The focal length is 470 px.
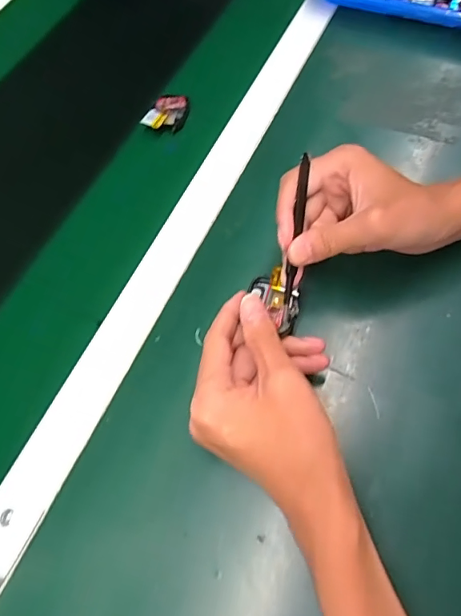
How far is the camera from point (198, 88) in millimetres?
474

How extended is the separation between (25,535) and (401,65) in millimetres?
533

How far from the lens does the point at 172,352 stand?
388mm

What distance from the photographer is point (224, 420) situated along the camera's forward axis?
0.936 feet

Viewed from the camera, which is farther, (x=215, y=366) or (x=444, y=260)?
(x=444, y=260)

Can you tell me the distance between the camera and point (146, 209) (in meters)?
0.473

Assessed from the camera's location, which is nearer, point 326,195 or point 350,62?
point 326,195

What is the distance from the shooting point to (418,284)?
0.370m

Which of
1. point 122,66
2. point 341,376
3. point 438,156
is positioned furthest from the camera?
point 122,66

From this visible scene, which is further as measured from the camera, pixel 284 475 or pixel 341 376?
pixel 341 376

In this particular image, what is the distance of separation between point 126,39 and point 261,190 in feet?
2.245

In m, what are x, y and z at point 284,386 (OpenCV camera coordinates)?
(0.033, 0.043, 0.287)

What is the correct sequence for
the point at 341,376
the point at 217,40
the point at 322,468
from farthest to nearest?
the point at 217,40
the point at 341,376
the point at 322,468

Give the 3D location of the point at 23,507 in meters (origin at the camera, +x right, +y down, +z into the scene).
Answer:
(-0.141, 0.132, 0.355)

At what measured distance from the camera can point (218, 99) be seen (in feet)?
1.560

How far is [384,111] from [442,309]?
0.686ft

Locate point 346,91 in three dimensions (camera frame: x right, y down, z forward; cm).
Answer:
(12.3, -22.7, 45.3)

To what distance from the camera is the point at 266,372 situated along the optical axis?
0.294 metres

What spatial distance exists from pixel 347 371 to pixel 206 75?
0.348m

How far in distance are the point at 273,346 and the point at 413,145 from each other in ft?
0.841

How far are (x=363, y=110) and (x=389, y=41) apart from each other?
0.118 metres

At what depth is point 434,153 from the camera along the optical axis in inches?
16.33

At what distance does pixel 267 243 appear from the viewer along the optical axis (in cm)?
40.6
